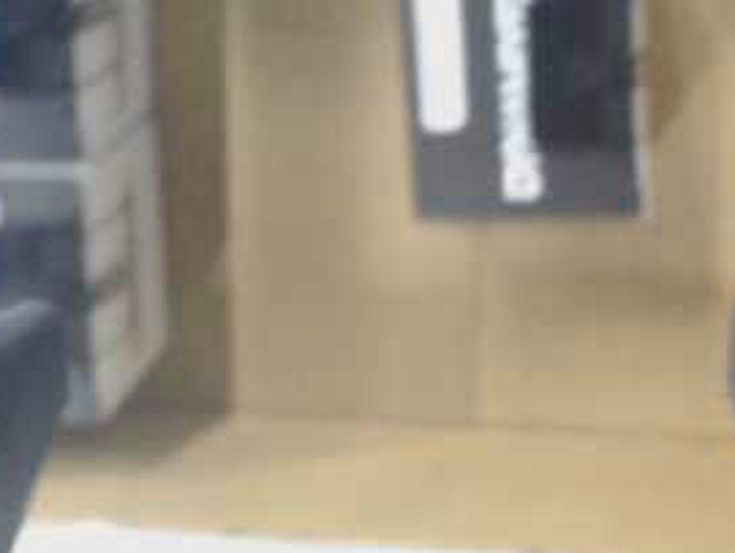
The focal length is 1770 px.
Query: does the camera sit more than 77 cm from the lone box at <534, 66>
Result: No.
